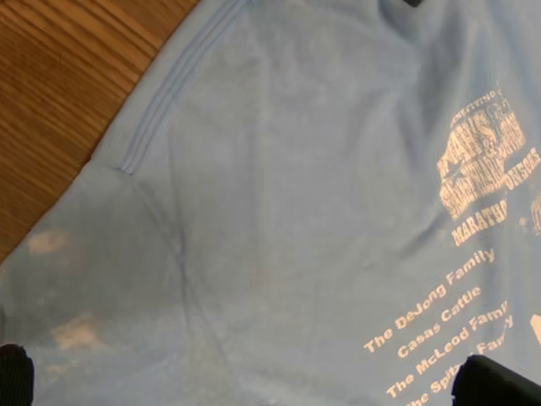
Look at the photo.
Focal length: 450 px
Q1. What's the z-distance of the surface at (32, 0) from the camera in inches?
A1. 8.3 in from the camera.

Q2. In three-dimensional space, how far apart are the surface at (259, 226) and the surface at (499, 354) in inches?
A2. Approximately 8.1 in.

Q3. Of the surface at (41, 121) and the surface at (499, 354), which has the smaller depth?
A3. The nearer one is the surface at (41, 121).

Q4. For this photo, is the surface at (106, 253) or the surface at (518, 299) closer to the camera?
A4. The surface at (106, 253) sits closer.

